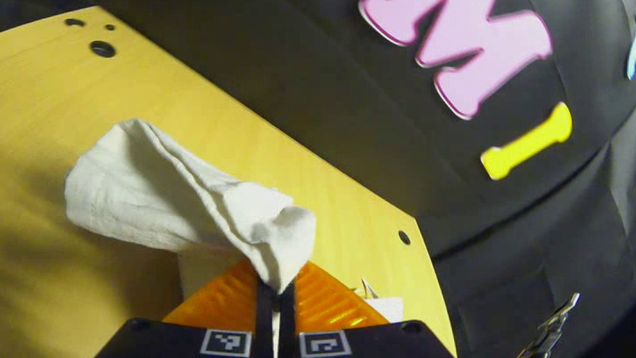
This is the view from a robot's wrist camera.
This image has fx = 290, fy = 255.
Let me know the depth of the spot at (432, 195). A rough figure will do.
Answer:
79 cm
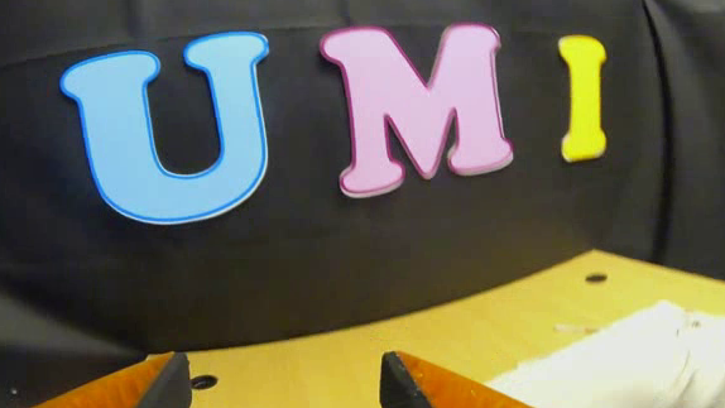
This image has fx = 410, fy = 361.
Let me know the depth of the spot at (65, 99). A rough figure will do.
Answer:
44 cm
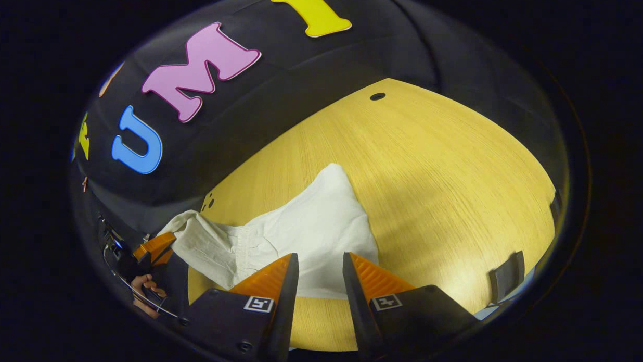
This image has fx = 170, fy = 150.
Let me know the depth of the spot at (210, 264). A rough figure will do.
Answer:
29 cm
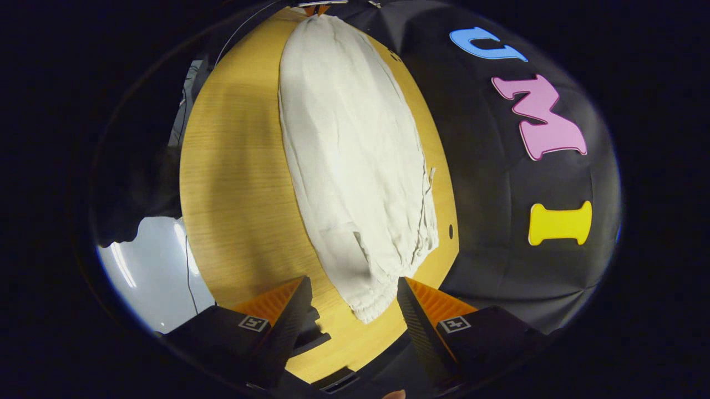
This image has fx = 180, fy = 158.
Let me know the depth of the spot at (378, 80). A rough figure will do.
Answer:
31 cm
